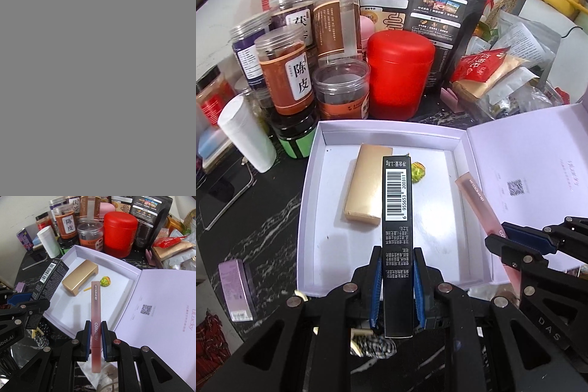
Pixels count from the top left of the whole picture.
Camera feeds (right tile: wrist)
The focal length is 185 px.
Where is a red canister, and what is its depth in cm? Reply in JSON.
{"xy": [399, 75], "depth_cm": 21.2}
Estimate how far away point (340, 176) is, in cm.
25.8
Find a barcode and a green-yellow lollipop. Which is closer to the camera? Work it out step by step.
Barcode: pixel (396, 211), depth ≈ 10.8 cm
Green-yellow lollipop: pixel (420, 172), depth ≈ 25.2 cm
Compare the depths: 10.8 < 25.2
Closer: barcode
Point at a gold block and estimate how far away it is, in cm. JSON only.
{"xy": [363, 186], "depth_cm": 21.6}
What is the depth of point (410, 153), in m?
0.287
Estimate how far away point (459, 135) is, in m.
0.261
